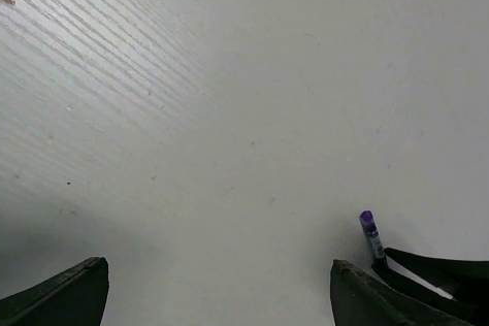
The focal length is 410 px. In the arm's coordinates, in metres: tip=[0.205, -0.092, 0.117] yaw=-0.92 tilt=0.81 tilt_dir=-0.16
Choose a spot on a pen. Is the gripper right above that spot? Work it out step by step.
Pen: at (370, 233)
Spot straight below the gripper: (109, 198)
Error right in the image ≈ 0.238 m
Error up in the image ≈ -0.076 m
Image right, in the arm's axes = (cos(yaw), sin(yaw)) = (cos(-0.92), sin(-0.92)) = (0.606, -0.796)
Image up, in the arm's axes = (-sin(yaw), cos(yaw)) = (0.796, 0.606)
Move = error right · image right + error up · image up = 0.238 · (0.606, -0.796) + (-0.076) · (0.796, 0.606) = (0.084, -0.236) m
New position = tip + move = (0.205, -0.092) + (0.084, -0.236) = (0.289, -0.328) m
Distance to move = √(0.084² + (-0.236)²) = 0.251 m
Lined up (within 0.02 m)? 0.251 ≥ 0.02, so no
